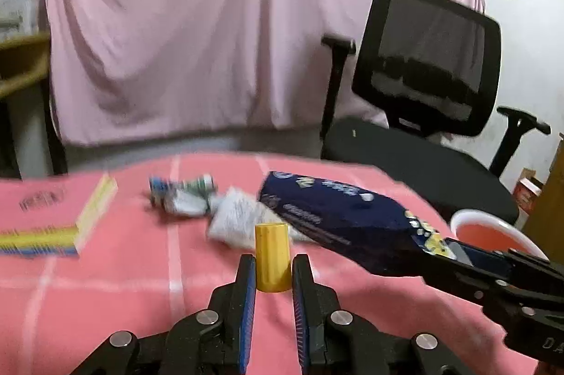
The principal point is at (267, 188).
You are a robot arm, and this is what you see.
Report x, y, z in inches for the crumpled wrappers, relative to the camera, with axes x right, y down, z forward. (-2.8, 0.2, 8.9)
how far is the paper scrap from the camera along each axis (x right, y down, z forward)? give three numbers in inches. (-1.2, 1.1, 9.1)
